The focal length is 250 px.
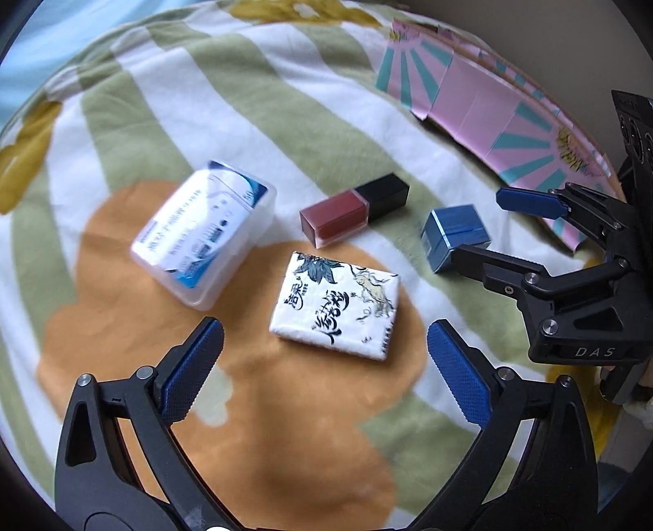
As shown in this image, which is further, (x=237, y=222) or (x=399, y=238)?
(x=399, y=238)

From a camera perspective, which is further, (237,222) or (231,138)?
(231,138)

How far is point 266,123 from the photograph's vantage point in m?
0.200

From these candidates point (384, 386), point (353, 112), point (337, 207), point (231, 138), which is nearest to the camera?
point (384, 386)

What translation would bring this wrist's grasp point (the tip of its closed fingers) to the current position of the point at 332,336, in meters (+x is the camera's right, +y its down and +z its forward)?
(0.003, 0.009, -0.010)

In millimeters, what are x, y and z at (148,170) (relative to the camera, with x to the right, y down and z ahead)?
(-144, -63, 158)

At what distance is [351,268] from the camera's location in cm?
13.6

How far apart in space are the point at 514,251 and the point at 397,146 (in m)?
0.156

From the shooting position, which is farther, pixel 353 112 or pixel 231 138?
pixel 353 112

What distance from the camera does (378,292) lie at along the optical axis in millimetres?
129

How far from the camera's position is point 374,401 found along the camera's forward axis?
123 mm

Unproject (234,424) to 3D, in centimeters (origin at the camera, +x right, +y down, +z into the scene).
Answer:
(-5.2, 9.9, 11.0)

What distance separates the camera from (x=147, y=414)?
46 mm

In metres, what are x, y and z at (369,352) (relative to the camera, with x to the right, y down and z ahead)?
(0.022, 0.052, 0.118)

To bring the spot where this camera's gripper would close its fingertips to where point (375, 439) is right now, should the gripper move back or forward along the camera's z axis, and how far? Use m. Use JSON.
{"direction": "back", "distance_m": 0.019}

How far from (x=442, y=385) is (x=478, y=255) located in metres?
0.089

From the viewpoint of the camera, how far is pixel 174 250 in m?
0.118

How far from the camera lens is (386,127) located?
8.81 inches

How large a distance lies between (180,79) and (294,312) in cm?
26.3

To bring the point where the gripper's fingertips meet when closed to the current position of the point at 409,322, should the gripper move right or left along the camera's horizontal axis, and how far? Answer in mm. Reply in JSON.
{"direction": "right", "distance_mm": 53}

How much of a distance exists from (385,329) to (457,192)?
0.156 meters

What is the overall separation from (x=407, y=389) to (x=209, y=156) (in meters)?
0.219

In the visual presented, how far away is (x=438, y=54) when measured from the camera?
17.8cm

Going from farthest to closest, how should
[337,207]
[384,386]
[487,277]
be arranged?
[337,207]
[384,386]
[487,277]

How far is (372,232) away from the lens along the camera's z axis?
0.575ft

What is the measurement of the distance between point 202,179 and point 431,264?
167 millimetres

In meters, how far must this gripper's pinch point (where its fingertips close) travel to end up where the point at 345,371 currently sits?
0.036
